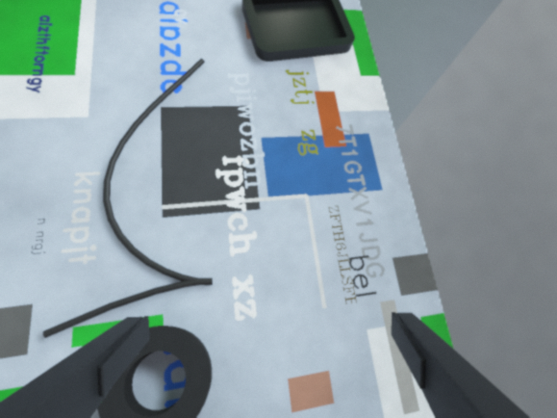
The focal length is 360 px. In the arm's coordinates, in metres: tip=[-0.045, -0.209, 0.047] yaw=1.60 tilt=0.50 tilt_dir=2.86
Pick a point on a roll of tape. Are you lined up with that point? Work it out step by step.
Roll of tape: pixel (195, 378)
Spot straight below the gripper: (256, 329)
Gap right in the image ≈ -0.034 m
Gap up in the image ≈ -0.025 m
Image right, in the arm's axes = (cos(yaw), sin(yaw)) = (cos(1.60), sin(1.60)) = (-0.029, 1.000)
Image up, in the arm's axes = (-sin(yaw), cos(yaw)) = (-1.000, -0.029)
Move = gap right × image right + gap up × image up = -0.034 × (-0.029, 1.000) + (-0.025) × (-1.000, -0.029) = (0.026, -0.033) m
Goal = tip + move = (-0.045, -0.209) + (0.026, -0.033) = (-0.019, -0.242) m
Length of the move = √(0.026² + (-0.033)²) = 0.042 m
Lined up (within 0.02 m)? 0.042 ≥ 0.02, so no
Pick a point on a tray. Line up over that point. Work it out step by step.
Tray: pixel (296, 23)
Spot straight below the gripper: (256, 329)
Gap right in the image ≈ 0.028 m
Gap up in the image ≈ 0.268 m
Image right, in the arm's axes = (cos(yaw), sin(yaw)) = (cos(1.60), sin(1.60)) = (-0.029, 1.000)
Image up, in the arm's axes = (-sin(yaw), cos(yaw)) = (-1.000, -0.029)
Move = gap right × image right + gap up × image up = 0.028 × (-0.029, 1.000) + 0.268 × (-1.000, -0.029) = (-0.269, 0.020) m
Goal = tip + move = (-0.045, -0.209) + (-0.269, 0.020) = (-0.314, -0.189) m
Length of the move = √((-0.269)² + 0.020²) = 0.270 m
Lined up before moving (within 0.02 m)? 0.270 ≥ 0.02, so no
